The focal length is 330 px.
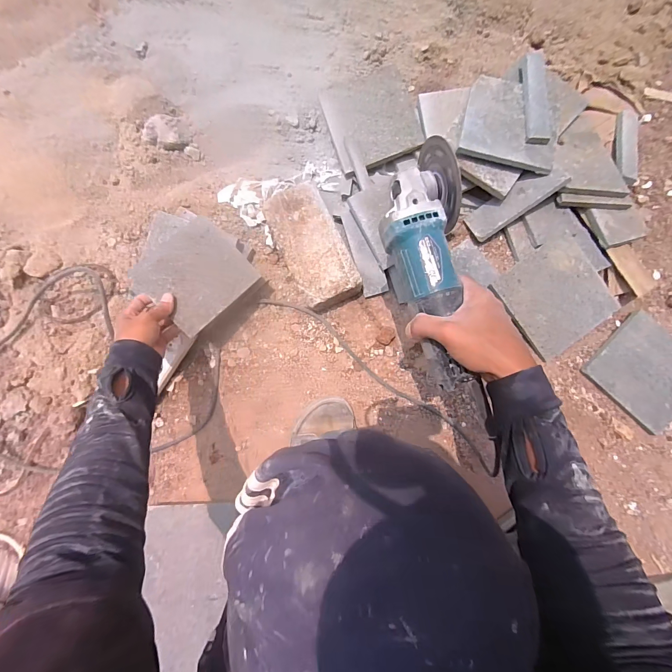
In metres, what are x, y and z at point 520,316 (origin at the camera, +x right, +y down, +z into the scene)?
(0.302, -0.033, 0.543)

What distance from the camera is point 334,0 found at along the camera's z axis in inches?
24.72

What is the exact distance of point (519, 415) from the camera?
11.33 inches

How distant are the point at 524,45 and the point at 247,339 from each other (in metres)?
0.750

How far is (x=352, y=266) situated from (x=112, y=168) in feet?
1.550

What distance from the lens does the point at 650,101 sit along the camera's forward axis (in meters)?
0.603

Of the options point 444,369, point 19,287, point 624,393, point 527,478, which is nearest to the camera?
point 527,478

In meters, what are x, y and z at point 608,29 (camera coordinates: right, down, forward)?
(0.506, -0.570, 0.617)

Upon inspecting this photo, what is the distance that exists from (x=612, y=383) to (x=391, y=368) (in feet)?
1.135

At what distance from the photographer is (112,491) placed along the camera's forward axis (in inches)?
12.57

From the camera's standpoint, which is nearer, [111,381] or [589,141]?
[111,381]

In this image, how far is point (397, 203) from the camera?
358 mm

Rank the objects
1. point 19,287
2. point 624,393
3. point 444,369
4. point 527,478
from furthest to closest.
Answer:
point 19,287
point 624,393
point 444,369
point 527,478

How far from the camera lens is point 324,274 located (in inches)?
21.44

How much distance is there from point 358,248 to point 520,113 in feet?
1.066

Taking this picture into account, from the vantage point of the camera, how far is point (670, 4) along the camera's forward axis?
24.43 inches

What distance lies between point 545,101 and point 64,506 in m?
0.803

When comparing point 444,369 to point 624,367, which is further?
point 624,367

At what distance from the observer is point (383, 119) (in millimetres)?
572

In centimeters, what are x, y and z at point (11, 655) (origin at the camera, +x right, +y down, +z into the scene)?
(-18.1, 17.8, 18.5)

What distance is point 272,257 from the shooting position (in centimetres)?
60.6

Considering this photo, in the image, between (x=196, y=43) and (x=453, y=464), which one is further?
(x=196, y=43)

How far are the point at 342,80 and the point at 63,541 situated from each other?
728 mm
